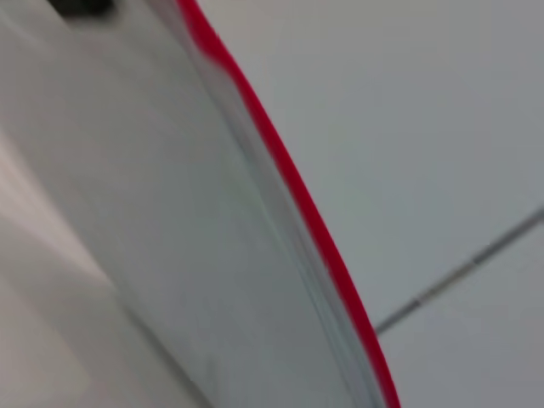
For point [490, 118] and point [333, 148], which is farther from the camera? point [333, 148]
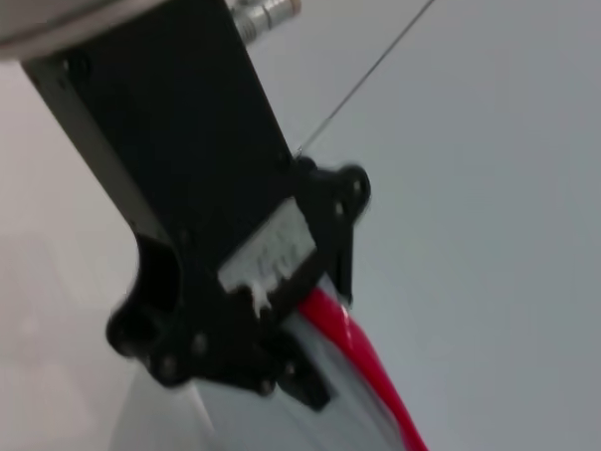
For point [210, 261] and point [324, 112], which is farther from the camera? point [324, 112]
